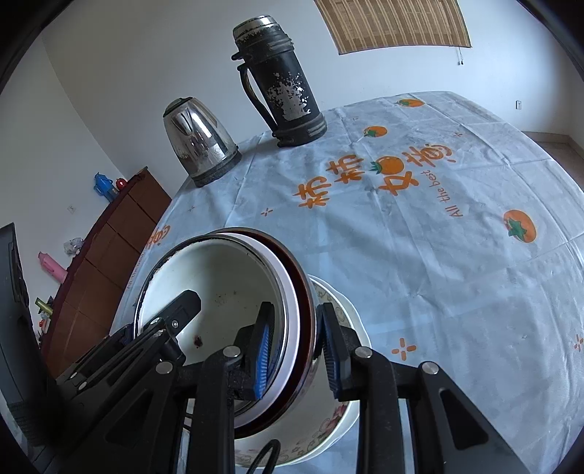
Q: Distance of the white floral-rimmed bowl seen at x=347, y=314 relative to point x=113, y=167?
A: 297.4 centimeters
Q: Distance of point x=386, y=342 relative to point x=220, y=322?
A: 13.9 centimeters
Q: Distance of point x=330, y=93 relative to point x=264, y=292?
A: 178.7 centimeters
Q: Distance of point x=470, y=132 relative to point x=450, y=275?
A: 35.8 centimeters
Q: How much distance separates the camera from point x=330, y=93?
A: 139.7 centimeters
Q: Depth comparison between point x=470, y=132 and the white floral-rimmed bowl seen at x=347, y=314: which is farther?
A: point x=470, y=132
